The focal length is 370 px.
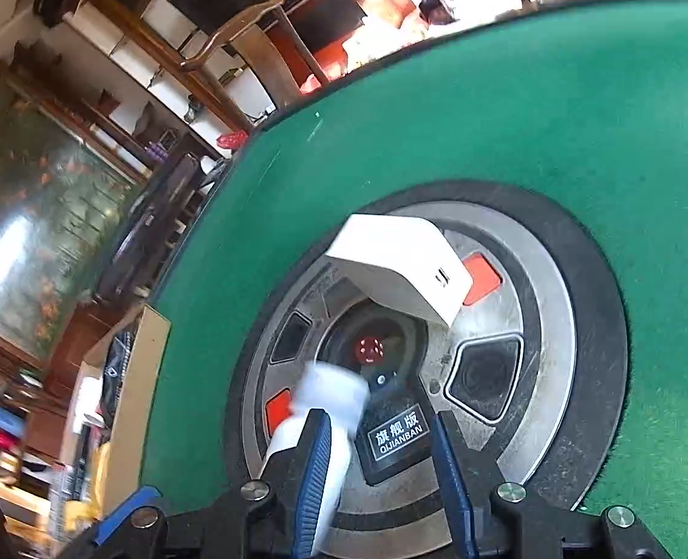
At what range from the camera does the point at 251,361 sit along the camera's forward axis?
242mm

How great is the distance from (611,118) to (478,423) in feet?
0.619

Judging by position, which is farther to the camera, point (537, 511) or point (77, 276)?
point (77, 276)

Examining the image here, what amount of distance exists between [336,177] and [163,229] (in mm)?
1600

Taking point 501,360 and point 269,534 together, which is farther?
point 501,360

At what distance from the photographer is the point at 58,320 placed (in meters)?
2.305

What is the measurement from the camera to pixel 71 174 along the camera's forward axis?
98.18 inches

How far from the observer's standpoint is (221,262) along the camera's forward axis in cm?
38.2

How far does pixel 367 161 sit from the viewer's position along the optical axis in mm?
302

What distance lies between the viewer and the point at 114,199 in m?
2.807

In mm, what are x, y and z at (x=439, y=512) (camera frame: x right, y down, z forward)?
(34, 84, 113)

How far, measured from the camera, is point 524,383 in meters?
0.122

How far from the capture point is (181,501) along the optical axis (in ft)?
0.698

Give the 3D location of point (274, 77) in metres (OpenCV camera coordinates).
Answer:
(-0.210, -0.591, 0.963)

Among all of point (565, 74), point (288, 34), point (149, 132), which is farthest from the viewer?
point (149, 132)

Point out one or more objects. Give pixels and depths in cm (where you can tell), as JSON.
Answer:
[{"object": "white bottle", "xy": [330, 391]}, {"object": "white box", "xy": [401, 265], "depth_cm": 13.4}]

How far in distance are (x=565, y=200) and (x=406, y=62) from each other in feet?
1.134

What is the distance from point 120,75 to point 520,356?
363.0 centimetres
